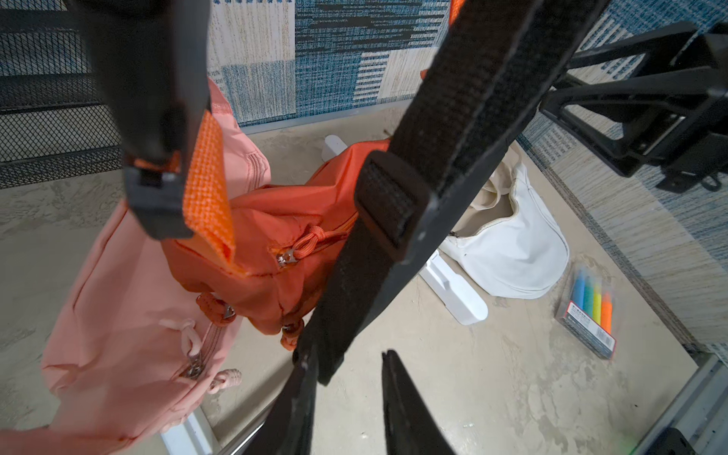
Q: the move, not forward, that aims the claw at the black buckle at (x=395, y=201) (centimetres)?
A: 1.1 cm to the right, then 6.2 cm up
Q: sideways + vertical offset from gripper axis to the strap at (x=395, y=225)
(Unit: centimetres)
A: 1.1 cm to the right, then 5.8 cm up
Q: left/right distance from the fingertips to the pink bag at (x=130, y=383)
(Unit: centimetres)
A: 14.4 cm to the left
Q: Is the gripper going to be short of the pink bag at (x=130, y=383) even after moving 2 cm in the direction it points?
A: Yes
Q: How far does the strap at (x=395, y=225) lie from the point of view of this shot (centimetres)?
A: 6.6 cm
